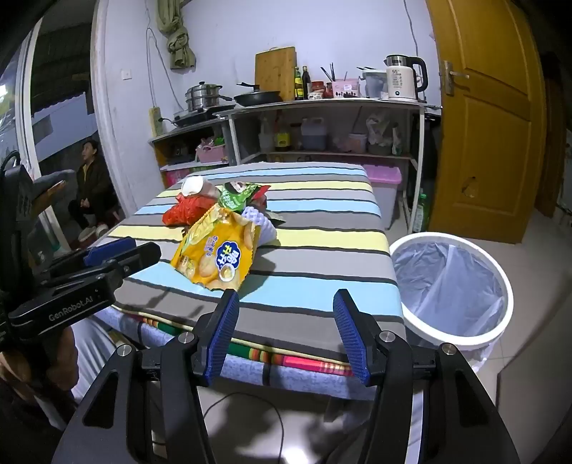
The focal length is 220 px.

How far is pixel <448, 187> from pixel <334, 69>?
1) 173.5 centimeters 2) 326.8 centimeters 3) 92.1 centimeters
3)

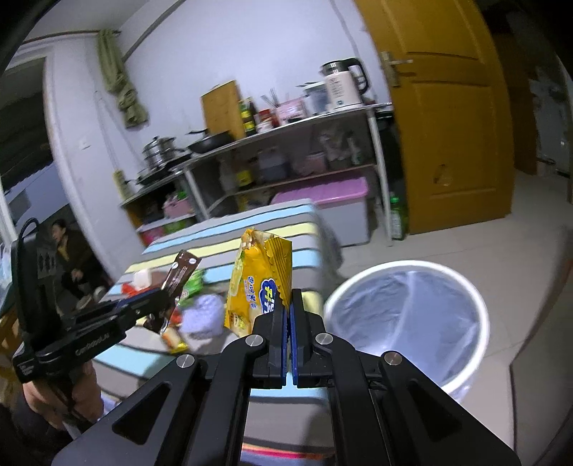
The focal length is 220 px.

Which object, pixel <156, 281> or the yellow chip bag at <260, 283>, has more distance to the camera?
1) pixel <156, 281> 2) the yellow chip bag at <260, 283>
1)

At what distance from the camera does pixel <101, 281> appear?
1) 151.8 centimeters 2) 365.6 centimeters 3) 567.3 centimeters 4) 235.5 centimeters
1)

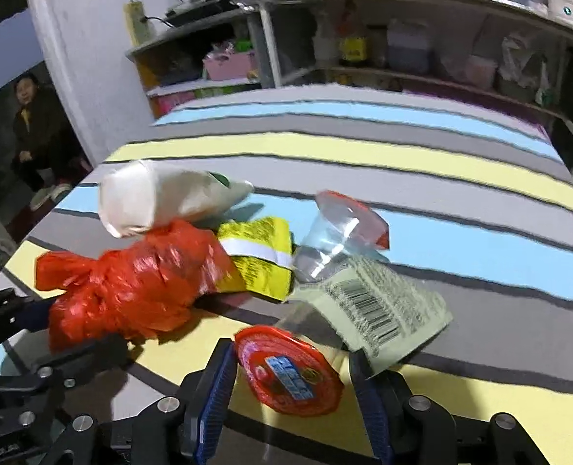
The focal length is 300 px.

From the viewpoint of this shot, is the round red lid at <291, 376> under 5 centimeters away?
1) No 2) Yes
1)

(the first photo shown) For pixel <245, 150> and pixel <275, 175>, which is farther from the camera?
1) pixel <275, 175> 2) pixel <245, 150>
2)

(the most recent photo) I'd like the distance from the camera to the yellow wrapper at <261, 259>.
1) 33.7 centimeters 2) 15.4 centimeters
2)

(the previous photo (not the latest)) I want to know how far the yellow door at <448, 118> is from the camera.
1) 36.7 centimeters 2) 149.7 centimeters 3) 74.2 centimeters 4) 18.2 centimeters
3)

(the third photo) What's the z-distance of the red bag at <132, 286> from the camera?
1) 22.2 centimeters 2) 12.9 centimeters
2)

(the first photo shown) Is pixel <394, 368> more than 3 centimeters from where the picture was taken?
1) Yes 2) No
1)

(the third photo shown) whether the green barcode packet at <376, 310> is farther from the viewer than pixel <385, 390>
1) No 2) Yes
2)

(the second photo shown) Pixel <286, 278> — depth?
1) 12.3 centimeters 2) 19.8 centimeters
1)

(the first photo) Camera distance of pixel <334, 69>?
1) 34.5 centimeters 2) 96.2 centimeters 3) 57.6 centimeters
2)

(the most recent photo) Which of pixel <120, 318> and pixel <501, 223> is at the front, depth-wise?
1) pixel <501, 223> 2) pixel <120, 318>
2)

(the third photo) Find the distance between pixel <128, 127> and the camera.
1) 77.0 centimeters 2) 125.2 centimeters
2)

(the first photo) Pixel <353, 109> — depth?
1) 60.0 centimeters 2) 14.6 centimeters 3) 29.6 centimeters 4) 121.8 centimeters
4)

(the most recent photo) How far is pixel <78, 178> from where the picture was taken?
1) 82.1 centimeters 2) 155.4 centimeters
2)

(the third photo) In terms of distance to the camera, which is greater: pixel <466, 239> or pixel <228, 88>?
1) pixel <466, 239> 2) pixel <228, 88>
2)

